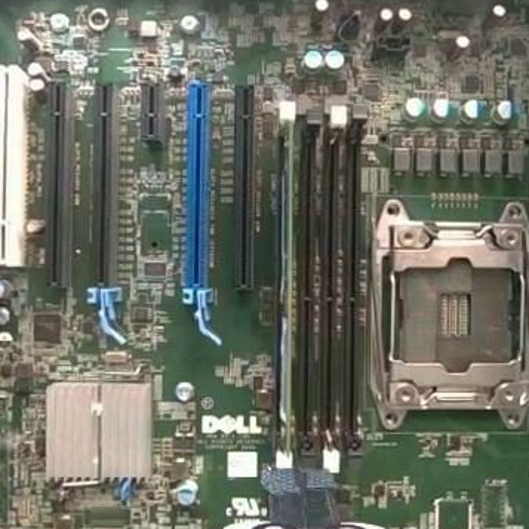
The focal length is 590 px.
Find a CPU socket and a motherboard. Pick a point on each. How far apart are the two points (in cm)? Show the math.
CPU socket: pixel (454, 304), depth ~ 26.7 cm
Motherboard: pixel (273, 233), depth ~ 26.7 cm
Difference across the image ~ 8.9 cm
Depth difference = 26.7 - 26.7 = 0.0 cm
Straight-line distance = sqrt(difference across the image**2 + depth difference**2) = sqrt(8.9**2 + 0.0**2) = 8.9 cm
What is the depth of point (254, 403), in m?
0.267
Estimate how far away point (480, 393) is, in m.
0.265
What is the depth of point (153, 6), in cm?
26.7
